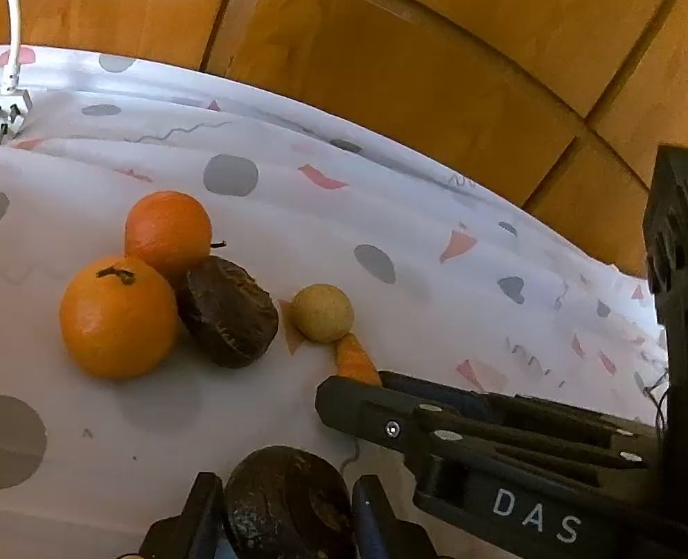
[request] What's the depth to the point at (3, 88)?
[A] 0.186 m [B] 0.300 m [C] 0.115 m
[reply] A
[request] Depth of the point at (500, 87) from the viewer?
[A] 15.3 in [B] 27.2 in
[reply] A
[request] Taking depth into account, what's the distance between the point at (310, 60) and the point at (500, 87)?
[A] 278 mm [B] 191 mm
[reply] B
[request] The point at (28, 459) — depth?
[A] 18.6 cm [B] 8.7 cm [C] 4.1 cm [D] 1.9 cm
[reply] B
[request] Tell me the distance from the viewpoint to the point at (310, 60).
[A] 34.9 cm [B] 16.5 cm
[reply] A
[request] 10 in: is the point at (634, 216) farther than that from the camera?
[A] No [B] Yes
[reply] B
